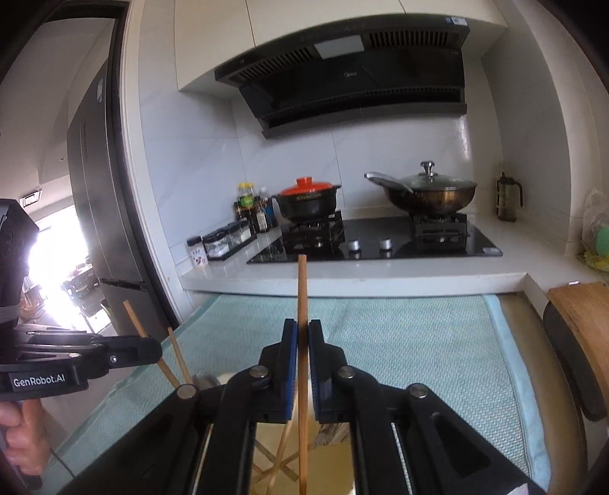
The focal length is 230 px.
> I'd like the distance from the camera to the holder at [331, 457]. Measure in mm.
Estimated at 169mm.
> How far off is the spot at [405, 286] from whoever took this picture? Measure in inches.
It's 18.9in away.
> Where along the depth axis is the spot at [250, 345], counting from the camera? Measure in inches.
Maybe 18.3in.
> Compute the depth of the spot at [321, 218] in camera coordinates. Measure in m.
0.803m or so.
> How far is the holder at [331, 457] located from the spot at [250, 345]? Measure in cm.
Looks like 32.5cm.
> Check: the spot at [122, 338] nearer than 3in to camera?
No.
